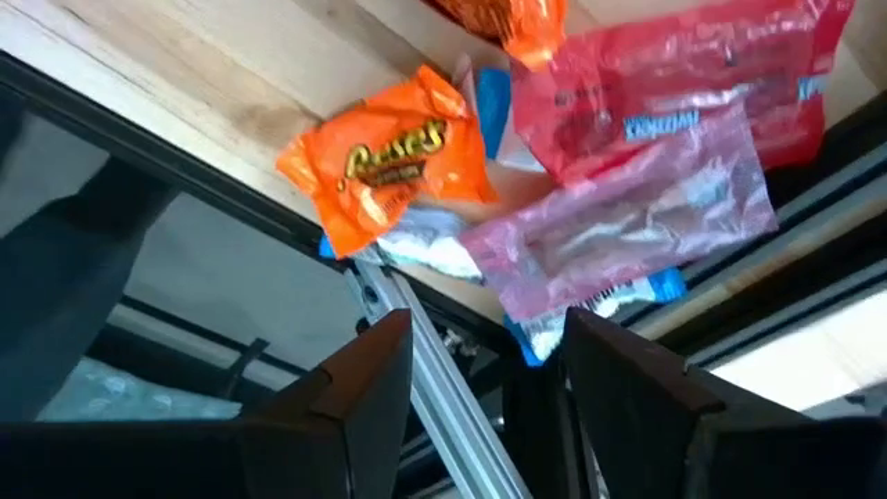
depth of the pink packet seen at (x=675, y=205)
(A) 34 cm (B) 8 cm (C) 16 cm
C

What is the longest measurement of the pink packet seen at (x=675, y=205)?
(A) 3 cm (B) 11 cm (C) 5 cm
B

How far does the orange packet seen at (x=395, y=150) sit from the pink packet seen at (x=675, y=205)?
(A) 10 cm (B) 22 cm (C) 45 cm
A

